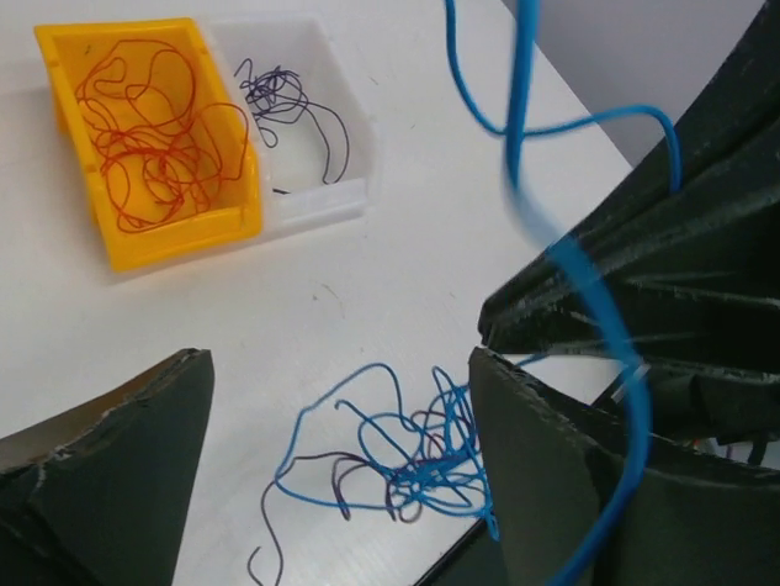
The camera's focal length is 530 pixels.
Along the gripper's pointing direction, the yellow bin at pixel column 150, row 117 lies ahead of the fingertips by 33.4 cm.
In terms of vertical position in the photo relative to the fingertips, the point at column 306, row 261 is further up.
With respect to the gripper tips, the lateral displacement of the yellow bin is 16.7 cm to the left.
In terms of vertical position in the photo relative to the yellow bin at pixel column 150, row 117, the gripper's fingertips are further down.
